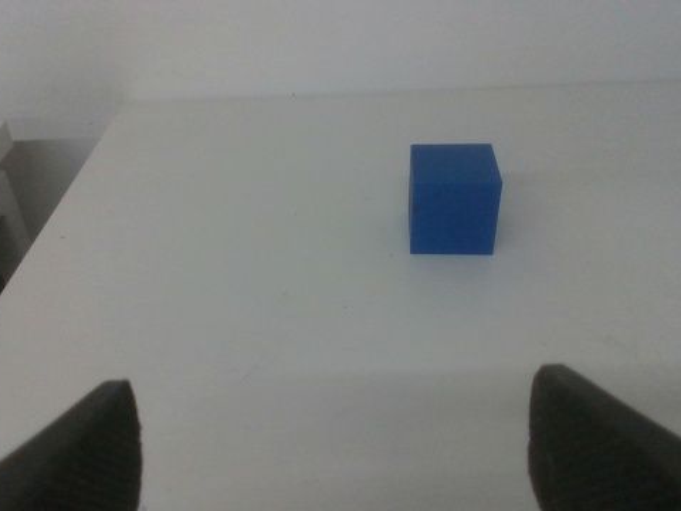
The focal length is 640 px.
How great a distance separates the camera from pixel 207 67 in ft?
1.913

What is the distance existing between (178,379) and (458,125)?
338mm

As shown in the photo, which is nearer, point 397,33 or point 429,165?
point 429,165

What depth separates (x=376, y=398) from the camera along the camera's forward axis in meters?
0.291

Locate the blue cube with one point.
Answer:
(454, 199)

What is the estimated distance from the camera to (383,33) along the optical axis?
57.0cm

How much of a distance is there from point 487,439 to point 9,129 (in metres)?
0.524

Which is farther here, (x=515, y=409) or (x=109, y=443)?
(x=515, y=409)

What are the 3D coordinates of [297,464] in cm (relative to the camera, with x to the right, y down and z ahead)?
(-1.8, 8.5, 26.2)

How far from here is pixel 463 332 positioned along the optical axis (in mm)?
327

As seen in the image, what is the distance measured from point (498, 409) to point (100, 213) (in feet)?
0.961

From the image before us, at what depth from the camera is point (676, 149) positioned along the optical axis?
1.614ft

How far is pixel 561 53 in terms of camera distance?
1.926 feet

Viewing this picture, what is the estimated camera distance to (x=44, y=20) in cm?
55.7

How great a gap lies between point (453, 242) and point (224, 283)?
134 mm

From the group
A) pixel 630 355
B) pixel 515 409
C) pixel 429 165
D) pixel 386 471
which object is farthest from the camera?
pixel 429 165

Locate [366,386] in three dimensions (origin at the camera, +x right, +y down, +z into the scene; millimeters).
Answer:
(12, 60, 296)

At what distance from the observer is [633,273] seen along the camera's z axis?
1.197 ft
